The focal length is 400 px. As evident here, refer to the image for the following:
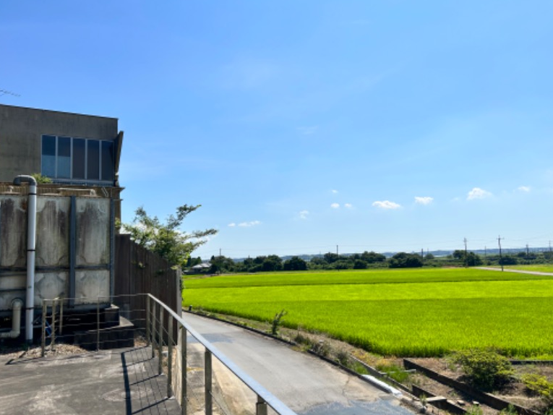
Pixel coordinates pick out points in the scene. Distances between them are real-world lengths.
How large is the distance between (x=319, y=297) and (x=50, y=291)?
86.7 ft

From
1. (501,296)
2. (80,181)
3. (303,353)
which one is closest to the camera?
(303,353)

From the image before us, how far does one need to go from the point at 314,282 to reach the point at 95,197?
4454cm

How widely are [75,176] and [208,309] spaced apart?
1258 centimetres

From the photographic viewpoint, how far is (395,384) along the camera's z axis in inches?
430

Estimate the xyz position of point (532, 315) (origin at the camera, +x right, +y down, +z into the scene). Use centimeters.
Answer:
(1352, 571, 2098)

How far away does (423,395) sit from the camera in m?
9.89

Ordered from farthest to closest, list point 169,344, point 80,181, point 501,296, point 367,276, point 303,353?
1. point 367,276
2. point 501,296
3. point 80,181
4. point 303,353
5. point 169,344

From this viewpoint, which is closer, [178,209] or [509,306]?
[178,209]

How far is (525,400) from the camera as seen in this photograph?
9393 millimetres

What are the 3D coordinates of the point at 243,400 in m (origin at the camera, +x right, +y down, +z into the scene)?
(-0.70, 4.16, 8.47)

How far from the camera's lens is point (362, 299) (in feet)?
101

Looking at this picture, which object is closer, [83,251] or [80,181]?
[83,251]

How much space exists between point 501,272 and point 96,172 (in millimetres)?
69609

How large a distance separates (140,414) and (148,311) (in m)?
3.14

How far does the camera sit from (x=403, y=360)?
12881 mm

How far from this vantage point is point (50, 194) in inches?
352

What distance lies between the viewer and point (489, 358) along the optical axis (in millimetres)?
10386

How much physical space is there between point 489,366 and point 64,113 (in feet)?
65.0

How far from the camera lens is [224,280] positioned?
59860 millimetres

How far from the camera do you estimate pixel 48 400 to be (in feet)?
15.8

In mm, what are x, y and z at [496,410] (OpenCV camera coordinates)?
(5064, 4660, 9103)

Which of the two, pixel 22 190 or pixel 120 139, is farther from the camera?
pixel 120 139
